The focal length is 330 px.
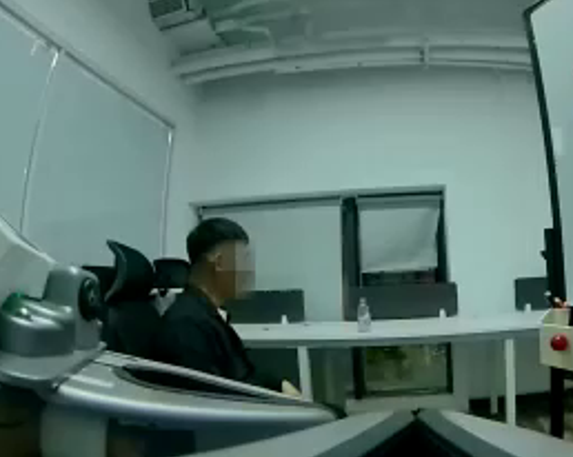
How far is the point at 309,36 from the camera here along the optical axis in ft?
8.207

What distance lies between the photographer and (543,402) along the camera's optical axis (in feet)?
5.981

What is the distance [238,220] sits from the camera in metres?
3.021

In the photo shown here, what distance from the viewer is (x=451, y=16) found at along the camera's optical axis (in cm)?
227.3

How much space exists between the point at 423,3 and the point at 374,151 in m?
1.332

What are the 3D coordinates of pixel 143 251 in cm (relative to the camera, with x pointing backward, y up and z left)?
(-261.2, -16.0, 106.6)

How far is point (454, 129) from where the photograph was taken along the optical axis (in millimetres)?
2372

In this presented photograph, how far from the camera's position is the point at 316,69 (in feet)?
8.623

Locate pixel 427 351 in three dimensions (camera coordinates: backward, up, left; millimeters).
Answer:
(-2543, -1056, -1134)

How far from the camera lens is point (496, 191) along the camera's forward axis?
2208mm

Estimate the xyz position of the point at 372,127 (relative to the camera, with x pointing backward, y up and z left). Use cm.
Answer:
(-260.4, 82.0, -64.3)

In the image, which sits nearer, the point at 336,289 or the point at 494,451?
the point at 494,451

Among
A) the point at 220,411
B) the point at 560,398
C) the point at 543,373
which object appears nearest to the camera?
the point at 220,411

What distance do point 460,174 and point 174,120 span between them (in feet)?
7.830

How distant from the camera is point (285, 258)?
283.1 cm

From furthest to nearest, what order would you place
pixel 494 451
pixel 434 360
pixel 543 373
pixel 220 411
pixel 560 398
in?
1. pixel 434 360
2. pixel 543 373
3. pixel 560 398
4. pixel 220 411
5. pixel 494 451

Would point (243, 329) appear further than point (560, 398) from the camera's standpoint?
Yes

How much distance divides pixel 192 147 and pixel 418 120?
1978 millimetres

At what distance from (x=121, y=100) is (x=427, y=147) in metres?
2.246

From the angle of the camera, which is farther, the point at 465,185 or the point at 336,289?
the point at 336,289

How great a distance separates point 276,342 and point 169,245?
1359mm

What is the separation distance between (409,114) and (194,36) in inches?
74.11

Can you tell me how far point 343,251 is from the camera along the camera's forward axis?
2.688m
